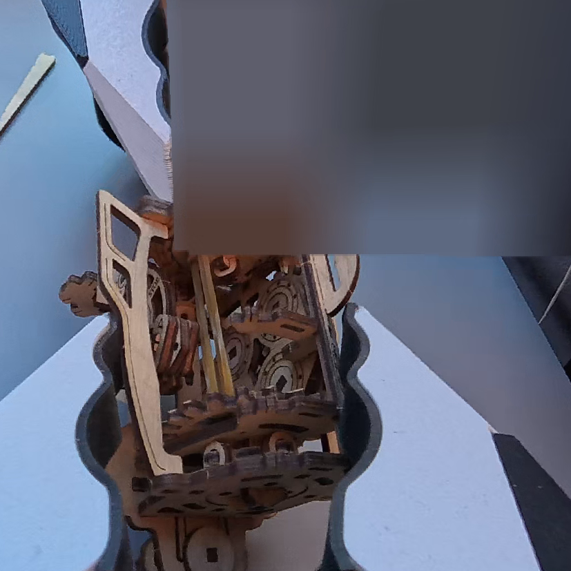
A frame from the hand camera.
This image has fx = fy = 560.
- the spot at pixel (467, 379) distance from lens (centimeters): 26.1
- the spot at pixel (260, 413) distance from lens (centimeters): 11.3
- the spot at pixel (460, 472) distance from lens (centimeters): 8.4
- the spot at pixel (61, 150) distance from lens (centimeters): 28.3
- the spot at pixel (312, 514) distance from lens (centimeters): 18.4
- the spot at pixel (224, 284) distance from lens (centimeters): 15.7
